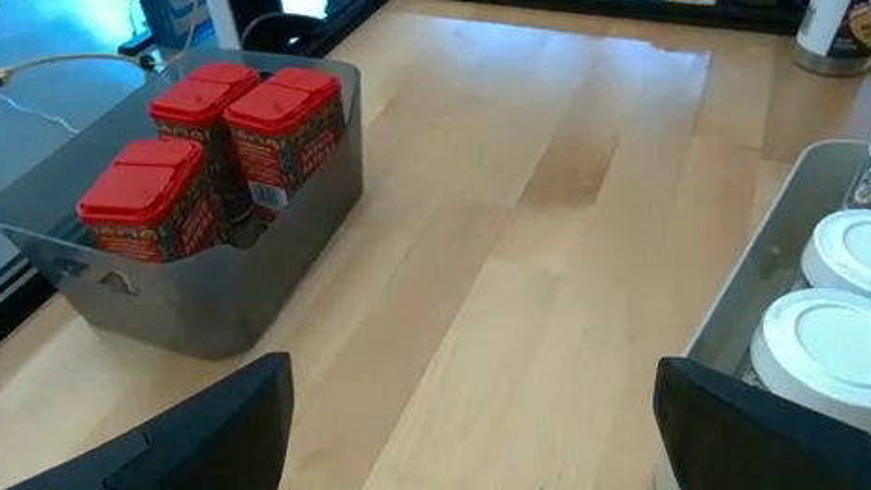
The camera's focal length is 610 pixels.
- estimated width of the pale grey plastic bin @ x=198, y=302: 21 cm
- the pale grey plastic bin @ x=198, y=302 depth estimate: 30 cm
